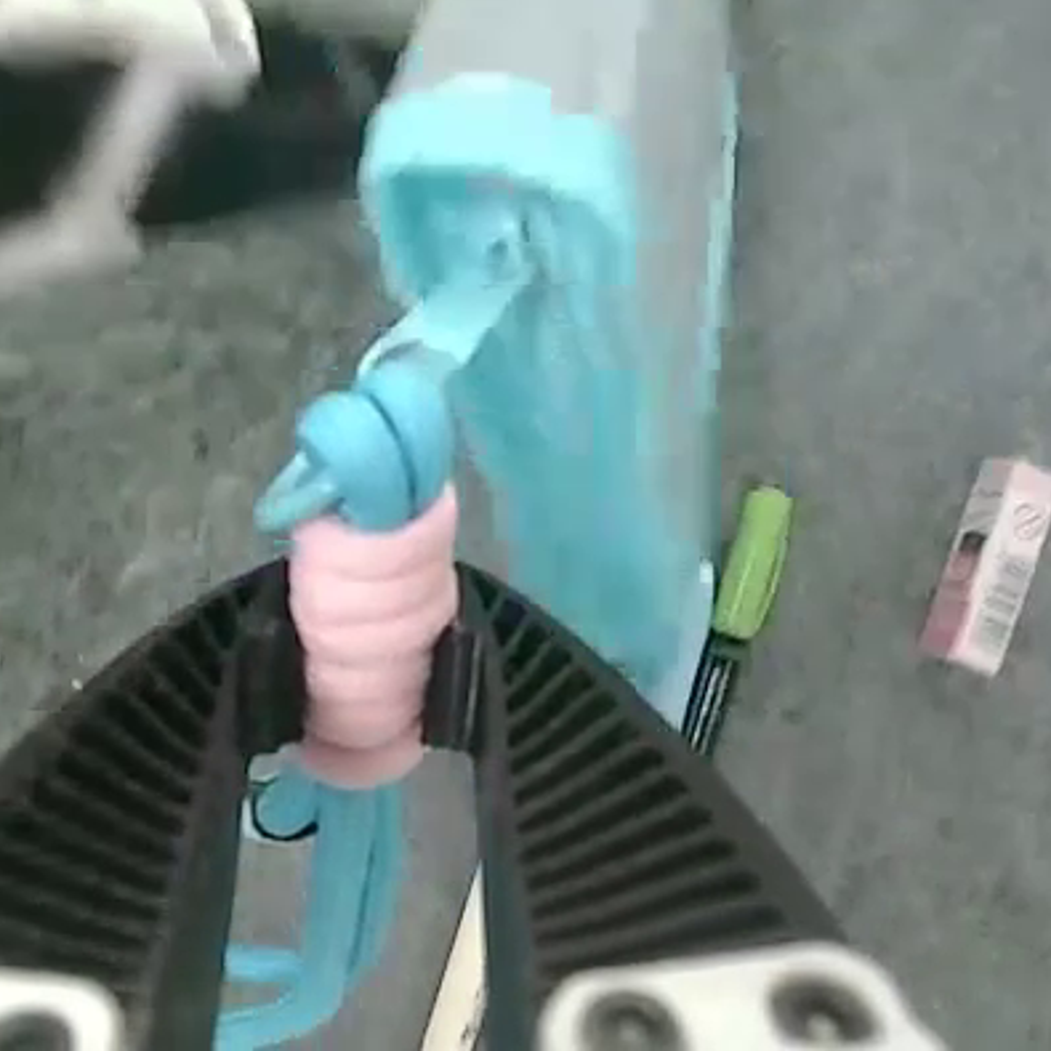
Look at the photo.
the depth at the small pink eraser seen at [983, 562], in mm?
Close to 340 millimetres.
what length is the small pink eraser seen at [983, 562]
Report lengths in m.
0.064 metres.
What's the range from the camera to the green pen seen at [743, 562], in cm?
Close to 32.5 centimetres.
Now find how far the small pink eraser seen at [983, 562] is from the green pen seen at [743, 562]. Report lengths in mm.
Straight line: 73 millimetres.
